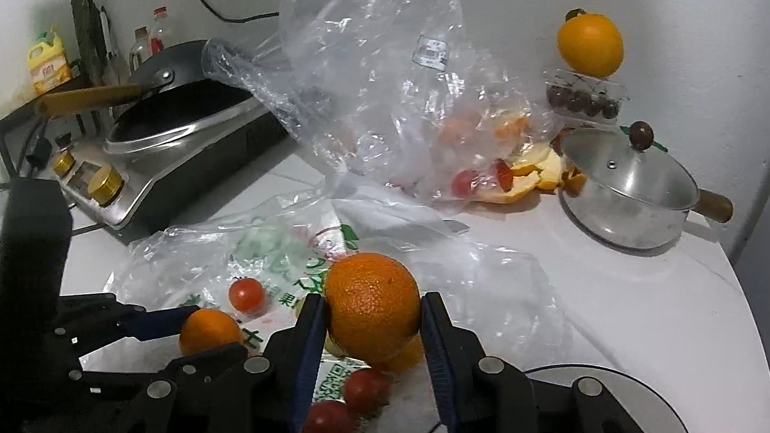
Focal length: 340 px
If the metal lid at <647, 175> were picked up and set down at the tomato at <330, 421>, it would have traveled across the image to the left.
The orange at <372, 296>, compared to the metal lid, appears on the left side in the image.
The depth of the metal lid relative to the orange at <372, 296>, from the camera's perspective: farther.
toward the tomato at <330, 421>, the camera-relative depth direction for the metal lid: closer
In image terms, the vertical direction the orange at <372, 296> must move to reach the tomato at <330, 421> is down.
